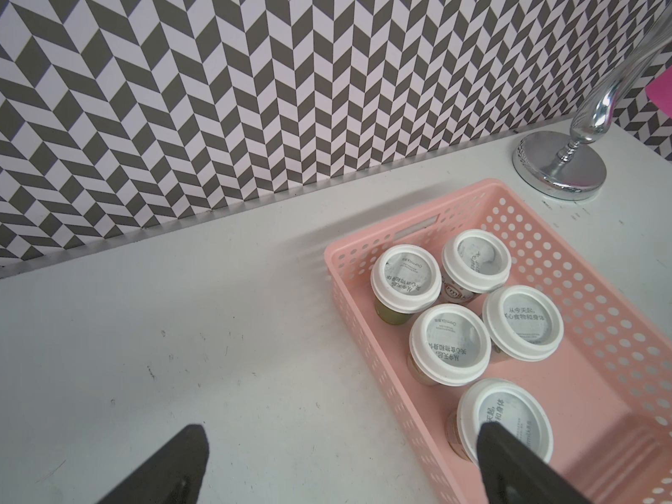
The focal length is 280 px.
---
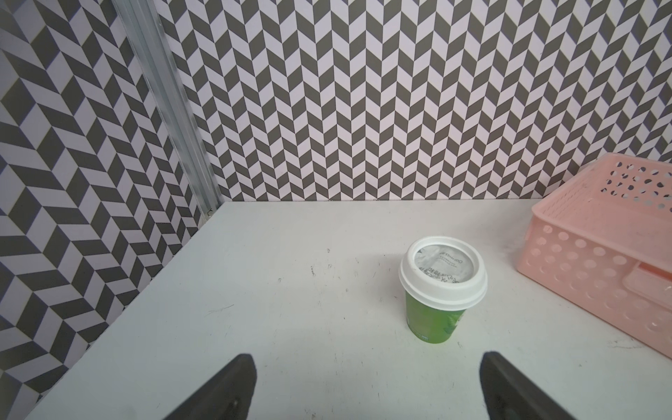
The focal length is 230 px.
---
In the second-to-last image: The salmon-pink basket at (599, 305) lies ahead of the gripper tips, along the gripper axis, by 191 millimeters.
